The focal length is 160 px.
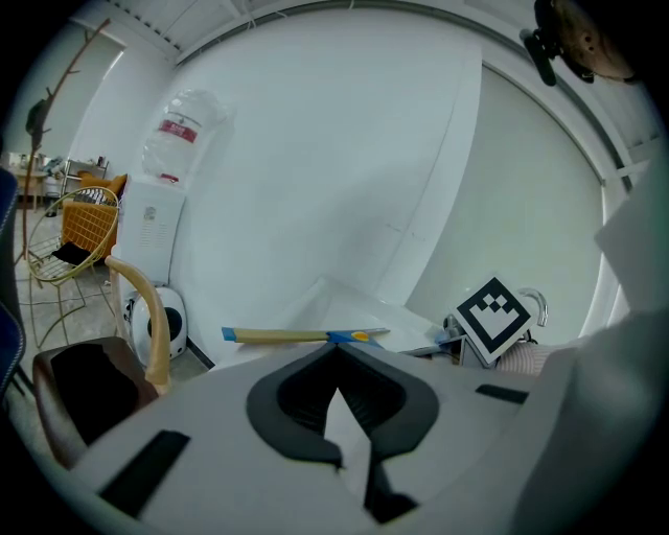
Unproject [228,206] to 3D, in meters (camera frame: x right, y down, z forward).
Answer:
(-0.420, -0.244, 0.533)

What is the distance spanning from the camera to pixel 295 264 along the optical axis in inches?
19.50

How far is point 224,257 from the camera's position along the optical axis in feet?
1.827

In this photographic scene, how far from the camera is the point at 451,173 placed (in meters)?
0.370

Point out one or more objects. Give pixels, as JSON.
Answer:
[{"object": "squeegee", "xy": [303, 335]}]

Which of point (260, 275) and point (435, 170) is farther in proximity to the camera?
point (260, 275)

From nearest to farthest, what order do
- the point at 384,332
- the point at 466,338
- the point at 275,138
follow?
the point at 466,338 < the point at 384,332 < the point at 275,138

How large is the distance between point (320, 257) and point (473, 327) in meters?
0.411

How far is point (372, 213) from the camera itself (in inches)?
17.08

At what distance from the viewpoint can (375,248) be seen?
17.36 inches

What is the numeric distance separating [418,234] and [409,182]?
15.7 centimetres

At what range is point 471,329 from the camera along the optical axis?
0.367 feet

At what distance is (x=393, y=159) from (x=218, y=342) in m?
1.026

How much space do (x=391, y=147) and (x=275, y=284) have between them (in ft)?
1.905

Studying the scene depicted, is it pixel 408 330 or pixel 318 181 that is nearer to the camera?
pixel 408 330

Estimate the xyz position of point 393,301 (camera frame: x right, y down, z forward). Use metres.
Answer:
(0.172, 0.098, 0.441)

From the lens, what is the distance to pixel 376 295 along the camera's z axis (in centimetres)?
44.9

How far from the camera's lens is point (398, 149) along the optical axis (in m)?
0.397
